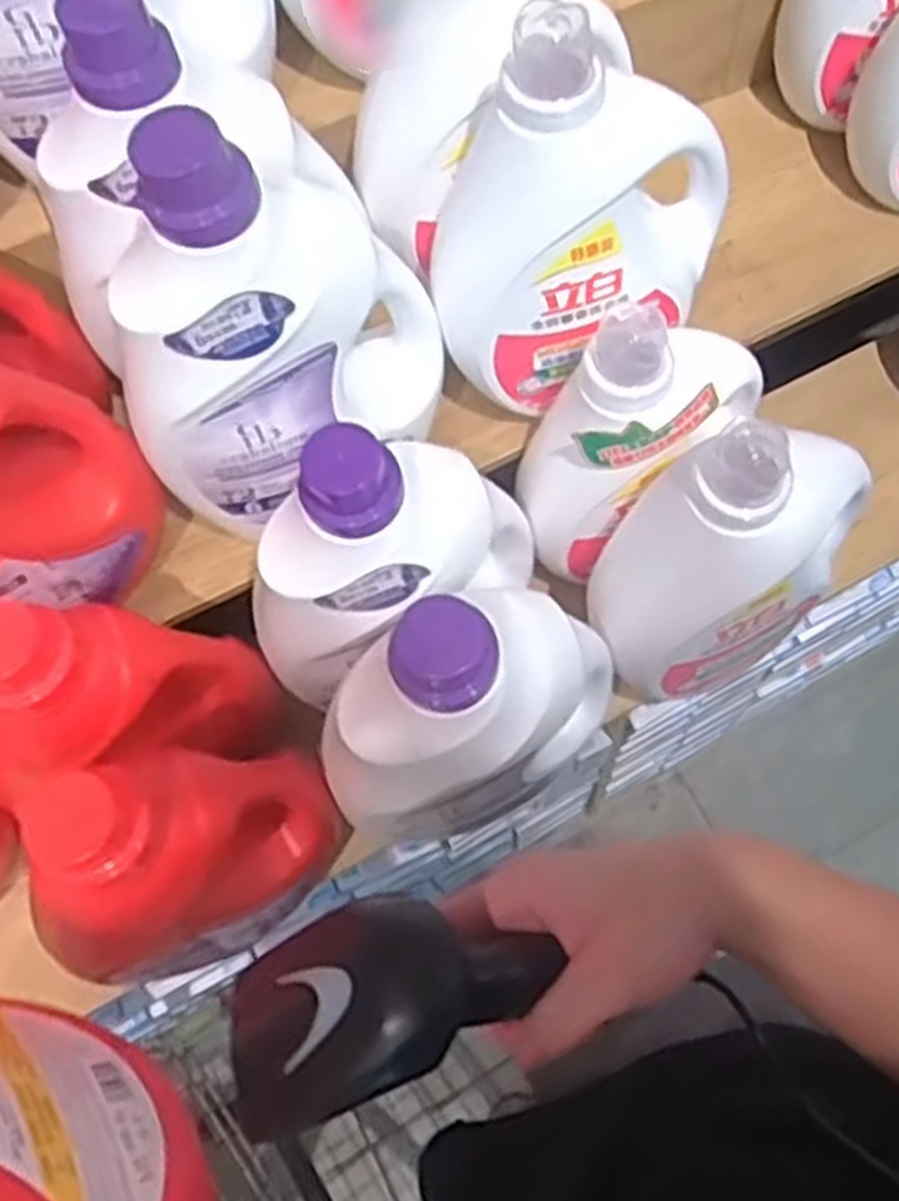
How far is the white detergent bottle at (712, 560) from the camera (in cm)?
73.3
